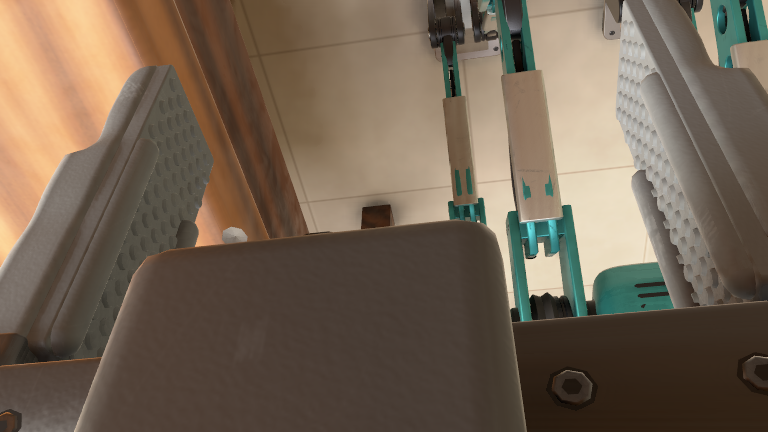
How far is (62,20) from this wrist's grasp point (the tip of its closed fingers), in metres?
0.227

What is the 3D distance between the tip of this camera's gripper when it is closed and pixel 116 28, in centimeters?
21.3

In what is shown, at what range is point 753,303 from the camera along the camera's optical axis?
2.82 inches

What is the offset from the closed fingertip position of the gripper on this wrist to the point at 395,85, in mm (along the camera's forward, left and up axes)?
(1095, -17, 205)

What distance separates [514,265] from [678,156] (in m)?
0.515

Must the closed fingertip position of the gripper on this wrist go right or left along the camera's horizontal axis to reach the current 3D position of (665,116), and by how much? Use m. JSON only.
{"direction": "right", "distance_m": 0.042}

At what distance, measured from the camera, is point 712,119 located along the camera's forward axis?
107 mm

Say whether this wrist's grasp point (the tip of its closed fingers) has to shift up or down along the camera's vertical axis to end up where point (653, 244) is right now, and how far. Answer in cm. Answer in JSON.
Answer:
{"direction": "down", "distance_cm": 3.4}

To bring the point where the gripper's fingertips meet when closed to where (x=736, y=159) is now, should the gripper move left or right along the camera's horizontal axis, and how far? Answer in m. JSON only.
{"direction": "right", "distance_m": 0.047}

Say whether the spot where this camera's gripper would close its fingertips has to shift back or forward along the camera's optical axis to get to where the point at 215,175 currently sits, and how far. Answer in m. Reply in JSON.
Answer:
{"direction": "forward", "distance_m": 0.240}

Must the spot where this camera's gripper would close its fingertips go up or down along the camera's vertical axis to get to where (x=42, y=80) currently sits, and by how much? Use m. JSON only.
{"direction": "up", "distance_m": 0.037}

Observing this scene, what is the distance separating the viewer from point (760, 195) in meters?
0.094

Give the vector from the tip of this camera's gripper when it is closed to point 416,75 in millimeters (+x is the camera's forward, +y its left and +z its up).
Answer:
(1080, -54, 220)

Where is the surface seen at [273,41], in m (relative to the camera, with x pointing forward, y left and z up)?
(1.195, 0.189, 0.299)

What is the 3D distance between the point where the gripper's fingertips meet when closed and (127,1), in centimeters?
21.0

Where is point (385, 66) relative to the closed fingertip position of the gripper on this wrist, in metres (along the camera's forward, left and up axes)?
(1.068, 0.001, 0.234)

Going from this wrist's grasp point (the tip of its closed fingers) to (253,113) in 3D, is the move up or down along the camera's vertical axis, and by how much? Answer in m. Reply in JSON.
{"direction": "up", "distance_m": 0.056}

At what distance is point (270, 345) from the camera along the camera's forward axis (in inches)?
1.98

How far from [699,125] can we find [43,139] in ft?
1.124

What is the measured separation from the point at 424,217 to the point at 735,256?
1386mm
